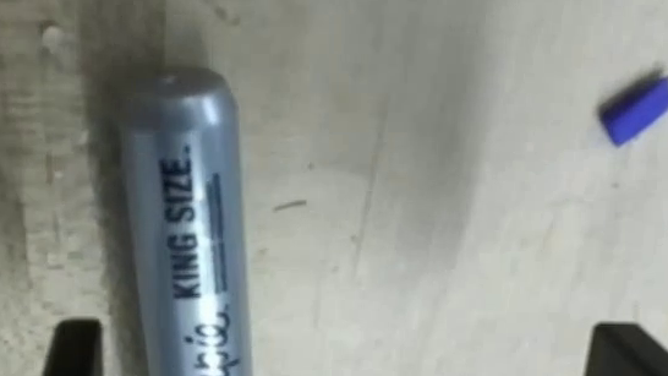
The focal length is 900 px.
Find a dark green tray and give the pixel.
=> not found
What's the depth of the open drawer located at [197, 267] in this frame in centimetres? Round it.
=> no open drawer visible
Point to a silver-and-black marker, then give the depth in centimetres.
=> [191, 295], 16 cm
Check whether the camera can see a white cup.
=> no
